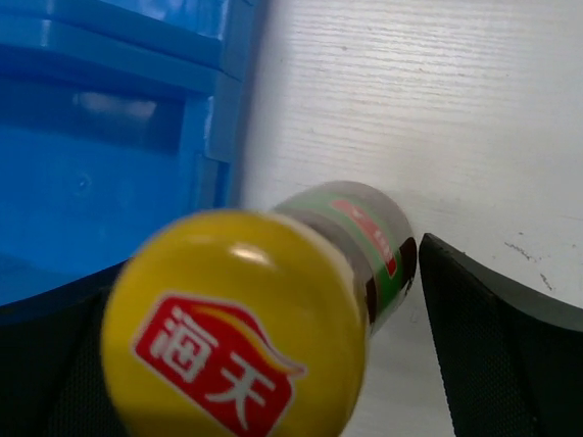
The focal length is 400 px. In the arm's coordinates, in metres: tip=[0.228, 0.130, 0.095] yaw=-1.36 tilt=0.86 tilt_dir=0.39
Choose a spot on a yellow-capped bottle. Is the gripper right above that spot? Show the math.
Yellow-capped bottle: pixel (243, 314)
Going straight down, the gripper lands at: (307, 242)
Error right in the picture ≈ 0.009 m, ignoring height (the point only appears left of the landing spot because of the viewpoint)
Error up in the picture ≈ -0.001 m
Picture right, in the arm's axes = (cos(yaw), sin(yaw)) = (cos(-1.36), sin(-1.36)) = (0.209, -0.978)
Picture up, in the arm's axes = (-sin(yaw), cos(yaw)) = (0.978, 0.209)
Move = error right * picture right + error up * picture up = 0.009 * (0.209, -0.978) + (-0.001) * (0.978, 0.209) = (0.001, -0.009) m
Goal = tip + move = (0.228, 0.130) + (0.001, -0.009) = (0.229, 0.121) m
Length of the move = sqrt(0.001^2 + (-0.009)^2) = 0.009 m
Lined up (within 0.02 m)? 0.009 < 0.02, so yes
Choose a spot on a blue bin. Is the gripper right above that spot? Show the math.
Blue bin: pixel (125, 41)
Going straight down, the gripper lands at: (307, 242)
Error right in the picture ≈ -0.073 m
Error up in the picture ≈ 0.077 m
Picture right, in the arm's axes = (cos(yaw), sin(yaw)) = (cos(-1.36), sin(-1.36)) = (0.209, -0.978)
Picture up, in the arm's axes = (-sin(yaw), cos(yaw)) = (0.978, 0.209)
Move = error right * picture right + error up * picture up = -0.073 * (0.209, -0.978) + 0.077 * (0.978, 0.209) = (0.060, 0.087) m
Goal = tip + move = (0.228, 0.130) + (0.060, 0.087) = (0.288, 0.217) m
Length of the move = sqrt(0.060^2 + 0.087^2) = 0.106 m
Lined up (within 0.02 m)? 0.106 >= 0.02, so no
